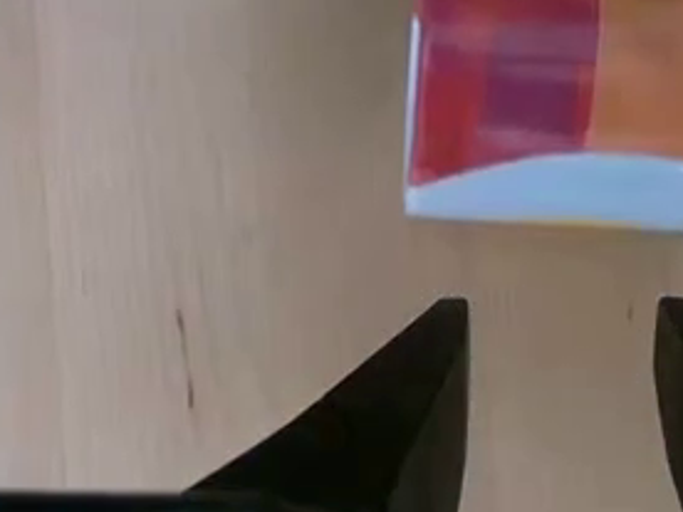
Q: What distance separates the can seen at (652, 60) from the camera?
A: About 12.4 cm from the camera.
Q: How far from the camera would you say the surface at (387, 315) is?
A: 18.9 cm.
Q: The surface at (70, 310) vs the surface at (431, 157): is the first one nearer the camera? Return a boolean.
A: False
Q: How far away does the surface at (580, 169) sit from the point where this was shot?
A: About 13.3 cm.
